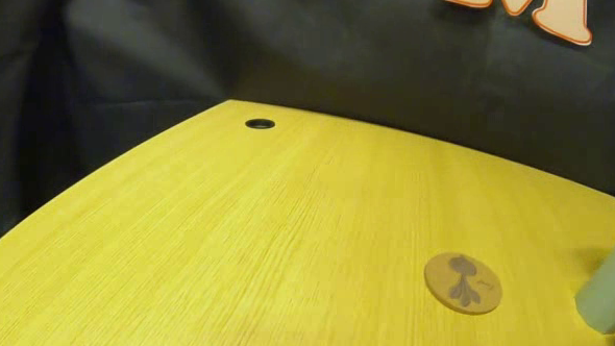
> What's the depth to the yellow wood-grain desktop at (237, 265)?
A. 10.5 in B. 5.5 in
A. 10.5 in
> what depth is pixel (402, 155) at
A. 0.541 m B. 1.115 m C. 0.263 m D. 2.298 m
A. 0.541 m
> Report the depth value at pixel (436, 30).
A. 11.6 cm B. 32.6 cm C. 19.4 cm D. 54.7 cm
D. 54.7 cm
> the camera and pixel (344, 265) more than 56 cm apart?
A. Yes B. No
B. No
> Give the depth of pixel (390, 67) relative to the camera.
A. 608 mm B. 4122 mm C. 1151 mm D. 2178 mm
A. 608 mm
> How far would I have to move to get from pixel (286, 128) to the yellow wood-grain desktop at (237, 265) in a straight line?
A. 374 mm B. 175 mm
A. 374 mm
